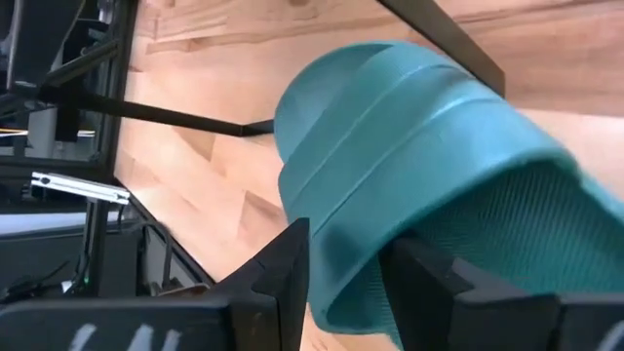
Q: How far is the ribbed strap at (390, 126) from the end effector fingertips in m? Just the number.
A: 0.038
